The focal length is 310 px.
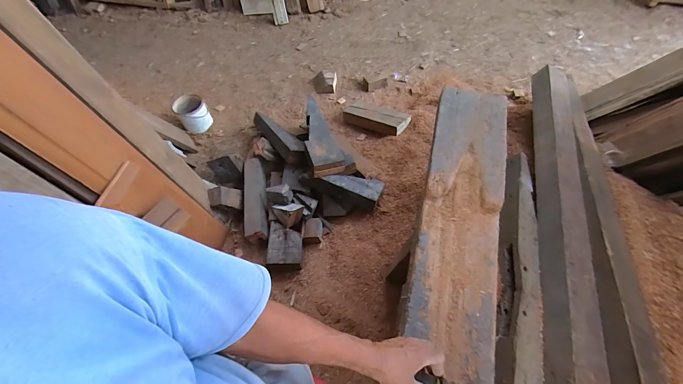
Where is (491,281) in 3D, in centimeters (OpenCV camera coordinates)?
(32.9, 19.6, 68.5)

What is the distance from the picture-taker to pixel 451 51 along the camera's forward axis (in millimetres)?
2219

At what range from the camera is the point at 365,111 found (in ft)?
5.820

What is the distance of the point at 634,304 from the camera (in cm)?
80.8

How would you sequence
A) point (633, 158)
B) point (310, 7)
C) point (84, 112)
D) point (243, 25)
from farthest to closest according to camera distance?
point (310, 7) > point (243, 25) > point (633, 158) > point (84, 112)

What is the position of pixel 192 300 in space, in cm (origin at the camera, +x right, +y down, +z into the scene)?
(-13.2, 9.6, 27.5)

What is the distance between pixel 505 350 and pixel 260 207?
1077 millimetres

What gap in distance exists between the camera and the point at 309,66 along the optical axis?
2180 mm

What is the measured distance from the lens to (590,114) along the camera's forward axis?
4.473 ft

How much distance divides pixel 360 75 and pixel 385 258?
1319 millimetres

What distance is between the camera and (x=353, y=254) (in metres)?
1.391

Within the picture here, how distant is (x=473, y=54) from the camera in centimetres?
215.3

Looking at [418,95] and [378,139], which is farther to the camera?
[418,95]

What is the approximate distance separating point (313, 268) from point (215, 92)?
1.404 meters

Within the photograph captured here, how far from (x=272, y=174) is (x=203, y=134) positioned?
553mm

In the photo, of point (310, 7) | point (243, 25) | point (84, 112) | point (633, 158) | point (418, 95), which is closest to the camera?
point (84, 112)

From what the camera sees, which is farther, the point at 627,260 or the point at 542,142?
the point at 542,142

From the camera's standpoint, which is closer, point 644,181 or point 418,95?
point 644,181

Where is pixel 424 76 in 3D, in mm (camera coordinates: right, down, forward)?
(565, -788, 2117)

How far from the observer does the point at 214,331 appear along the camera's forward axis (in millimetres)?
324

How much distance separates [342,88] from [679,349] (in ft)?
6.021

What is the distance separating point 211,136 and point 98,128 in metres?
0.951

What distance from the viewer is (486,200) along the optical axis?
76.1 centimetres
